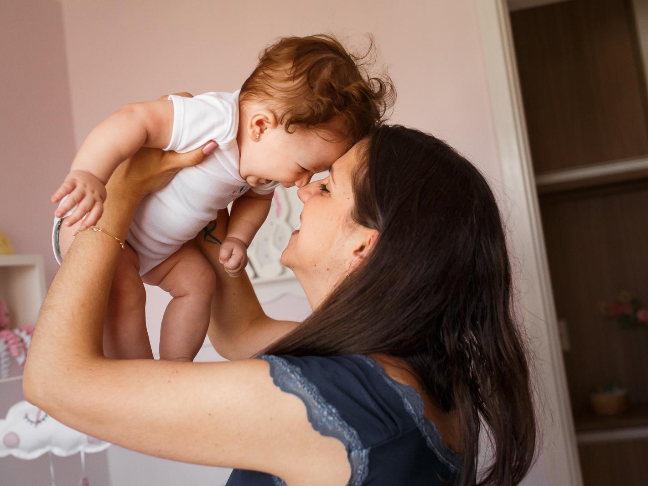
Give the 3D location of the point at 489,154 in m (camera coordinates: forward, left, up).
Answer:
(2.26, -0.59, 0.32)

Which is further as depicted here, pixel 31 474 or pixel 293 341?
pixel 31 474

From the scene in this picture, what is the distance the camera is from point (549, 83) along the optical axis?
2.95 metres

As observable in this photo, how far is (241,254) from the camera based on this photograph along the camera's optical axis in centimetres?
113

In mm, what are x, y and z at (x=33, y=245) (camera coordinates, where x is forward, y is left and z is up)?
(2515, 1176, -8)

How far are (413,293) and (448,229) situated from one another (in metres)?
0.10

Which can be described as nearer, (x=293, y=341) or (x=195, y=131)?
(x=293, y=341)

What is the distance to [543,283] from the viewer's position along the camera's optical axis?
2162mm

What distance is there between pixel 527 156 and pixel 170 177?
152cm

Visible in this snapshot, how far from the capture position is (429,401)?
2.86 feet

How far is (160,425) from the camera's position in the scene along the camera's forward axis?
72 cm

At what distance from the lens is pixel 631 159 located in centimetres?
279

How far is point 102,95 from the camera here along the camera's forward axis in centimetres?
277

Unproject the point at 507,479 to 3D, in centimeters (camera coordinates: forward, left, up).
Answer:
(91, -27, -34)

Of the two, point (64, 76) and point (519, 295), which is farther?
point (64, 76)

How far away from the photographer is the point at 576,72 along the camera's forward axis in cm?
293

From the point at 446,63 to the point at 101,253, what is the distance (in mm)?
1755

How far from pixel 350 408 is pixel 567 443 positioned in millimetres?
1642

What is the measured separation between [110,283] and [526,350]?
728mm

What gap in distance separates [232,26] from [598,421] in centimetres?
227

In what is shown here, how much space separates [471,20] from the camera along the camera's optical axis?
2301 mm

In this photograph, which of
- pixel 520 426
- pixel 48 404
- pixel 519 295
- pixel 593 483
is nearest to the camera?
pixel 48 404

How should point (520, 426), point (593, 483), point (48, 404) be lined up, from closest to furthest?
1. point (48, 404)
2. point (520, 426)
3. point (593, 483)
